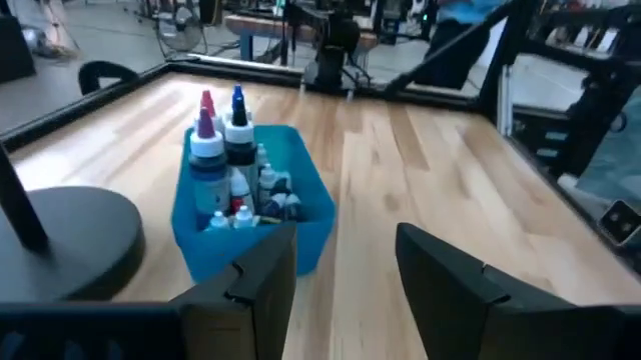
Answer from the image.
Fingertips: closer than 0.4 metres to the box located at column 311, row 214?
yes
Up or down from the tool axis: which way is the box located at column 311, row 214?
down
